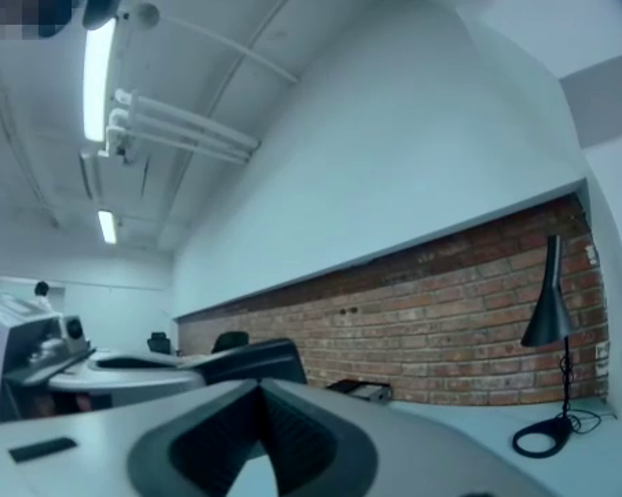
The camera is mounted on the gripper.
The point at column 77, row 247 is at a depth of 258.6 centimeters.
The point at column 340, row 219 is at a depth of 103.0 centimeters.
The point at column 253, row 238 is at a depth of 157.6 centimeters.
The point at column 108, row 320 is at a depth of 260.7 centimeters.
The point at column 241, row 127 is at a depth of 192.5 centimeters.
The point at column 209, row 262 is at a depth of 223.7 centimeters.
